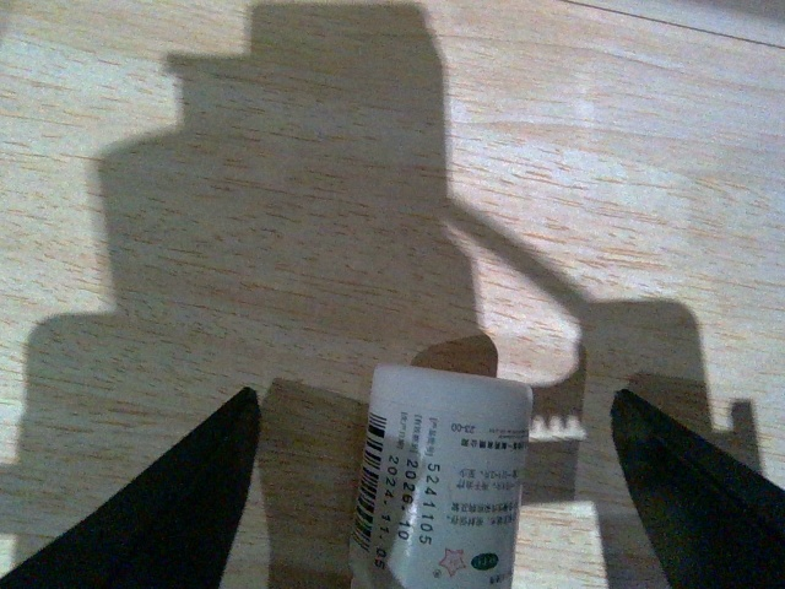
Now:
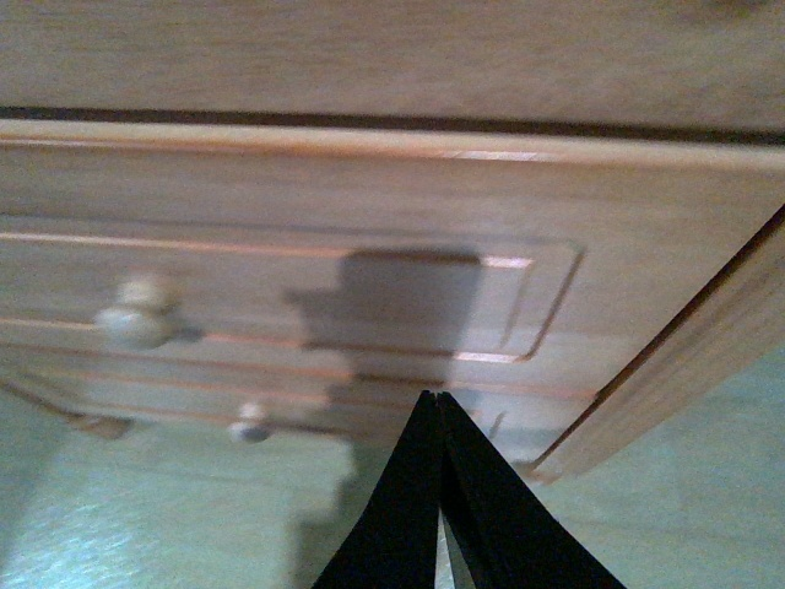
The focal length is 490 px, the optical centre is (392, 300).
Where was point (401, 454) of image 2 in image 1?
on the gripper
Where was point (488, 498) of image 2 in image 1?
on the gripper
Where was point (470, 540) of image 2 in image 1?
on the gripper
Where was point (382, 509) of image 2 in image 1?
on the gripper
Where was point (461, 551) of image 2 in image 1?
on the gripper
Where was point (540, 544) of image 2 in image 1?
on the gripper
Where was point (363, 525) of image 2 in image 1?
on the gripper
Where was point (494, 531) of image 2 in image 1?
on the gripper
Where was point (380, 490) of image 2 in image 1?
on the gripper
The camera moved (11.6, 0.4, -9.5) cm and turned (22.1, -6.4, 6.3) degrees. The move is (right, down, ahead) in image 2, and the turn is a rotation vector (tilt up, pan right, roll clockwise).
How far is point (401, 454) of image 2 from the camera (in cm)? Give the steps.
Same point in image 1: it moves with the camera, so can't triangulate
Estimated depth: about 7.8 cm
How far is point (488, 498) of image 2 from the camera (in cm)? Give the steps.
Same point in image 1: it moves with the camera, so can't triangulate
Estimated depth: about 6.9 cm
